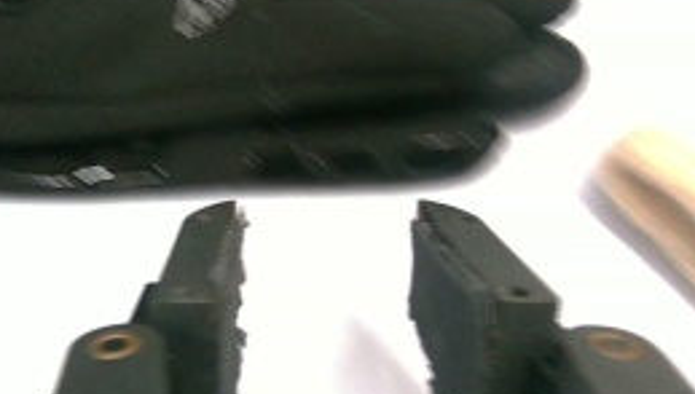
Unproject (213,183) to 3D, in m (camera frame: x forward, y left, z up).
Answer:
(0.147, 0.034, 0.003)

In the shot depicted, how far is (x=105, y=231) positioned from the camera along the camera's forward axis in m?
0.14

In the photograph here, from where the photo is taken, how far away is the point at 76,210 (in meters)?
0.15

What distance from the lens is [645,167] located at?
13.3cm

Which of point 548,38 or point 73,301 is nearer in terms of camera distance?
point 73,301

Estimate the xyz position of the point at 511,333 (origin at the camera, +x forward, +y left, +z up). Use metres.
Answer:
(0.070, -0.019, -0.016)

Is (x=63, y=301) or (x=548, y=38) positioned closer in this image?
(x=63, y=301)

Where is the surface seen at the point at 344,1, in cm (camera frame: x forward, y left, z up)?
(14.5, 0.1, 4.8)

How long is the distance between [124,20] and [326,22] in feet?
0.17

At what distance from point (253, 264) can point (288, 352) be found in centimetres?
2.3

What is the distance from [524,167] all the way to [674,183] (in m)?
0.03

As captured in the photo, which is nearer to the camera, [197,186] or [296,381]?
[296,381]

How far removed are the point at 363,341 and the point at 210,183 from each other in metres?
0.06

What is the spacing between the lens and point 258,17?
14.4cm

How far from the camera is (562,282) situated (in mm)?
137

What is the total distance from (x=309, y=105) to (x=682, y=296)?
93mm

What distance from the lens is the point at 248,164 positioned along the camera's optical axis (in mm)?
145

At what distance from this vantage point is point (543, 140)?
158 millimetres

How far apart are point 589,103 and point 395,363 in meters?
0.09

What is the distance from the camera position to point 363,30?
14.2cm

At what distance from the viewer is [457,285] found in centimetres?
7.8
